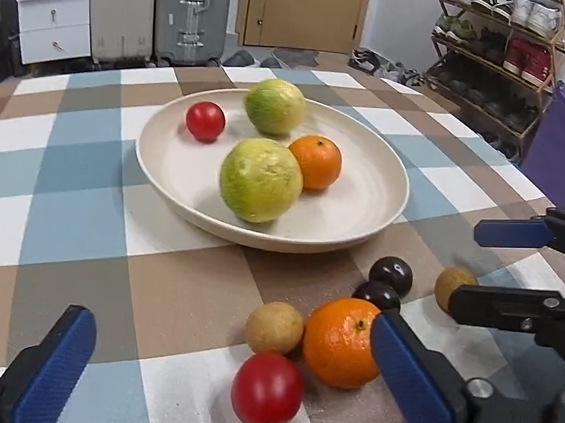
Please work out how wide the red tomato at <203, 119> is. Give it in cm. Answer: Roughly 3.6 centimetres
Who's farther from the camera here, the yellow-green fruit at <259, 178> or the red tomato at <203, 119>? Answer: The red tomato
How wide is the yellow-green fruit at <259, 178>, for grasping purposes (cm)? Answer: Roughly 5.1 centimetres
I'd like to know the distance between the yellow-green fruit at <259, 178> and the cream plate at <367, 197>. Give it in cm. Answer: Roughly 11.8 centimetres
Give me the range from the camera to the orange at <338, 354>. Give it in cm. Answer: Roughly 15.4 centimetres
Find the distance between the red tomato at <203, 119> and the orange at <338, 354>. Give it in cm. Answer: Roughly 23.4 centimetres
